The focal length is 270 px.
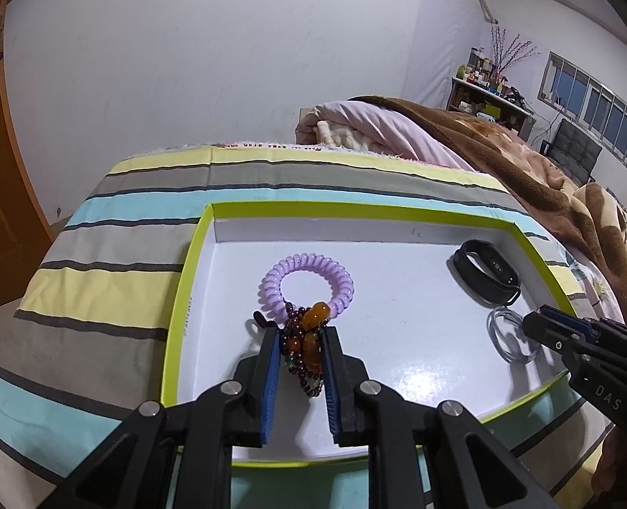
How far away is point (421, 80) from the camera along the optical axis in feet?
5.019

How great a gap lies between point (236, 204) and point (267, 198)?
6.5cm

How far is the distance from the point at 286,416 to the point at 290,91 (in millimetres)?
1324

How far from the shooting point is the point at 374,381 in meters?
0.080

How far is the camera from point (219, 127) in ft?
3.434

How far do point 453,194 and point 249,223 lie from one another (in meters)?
0.253

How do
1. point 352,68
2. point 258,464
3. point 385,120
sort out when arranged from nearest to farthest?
point 258,464
point 385,120
point 352,68

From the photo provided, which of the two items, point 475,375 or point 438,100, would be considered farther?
point 438,100

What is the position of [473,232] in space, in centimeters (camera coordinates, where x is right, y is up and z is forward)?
(14.7, 2.2, 21.6)

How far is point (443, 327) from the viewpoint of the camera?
6.18 inches

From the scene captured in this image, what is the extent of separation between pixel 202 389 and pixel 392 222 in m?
0.170

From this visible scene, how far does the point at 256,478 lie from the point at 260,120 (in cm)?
130.0

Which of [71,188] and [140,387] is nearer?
[140,387]

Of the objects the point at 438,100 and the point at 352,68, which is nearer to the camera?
the point at 352,68

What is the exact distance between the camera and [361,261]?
0.190 meters

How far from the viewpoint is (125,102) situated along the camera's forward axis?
72.1 cm

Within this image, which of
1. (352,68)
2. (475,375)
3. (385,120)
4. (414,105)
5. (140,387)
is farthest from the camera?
(352,68)

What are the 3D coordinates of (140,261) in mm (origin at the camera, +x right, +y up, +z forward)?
(-122, -4, 164)

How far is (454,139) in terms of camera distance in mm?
528

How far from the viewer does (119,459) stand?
0.133 feet

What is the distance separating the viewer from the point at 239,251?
0.601ft

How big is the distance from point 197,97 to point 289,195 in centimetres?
98.5

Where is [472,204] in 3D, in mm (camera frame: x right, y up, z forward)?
(196, 63, 289)
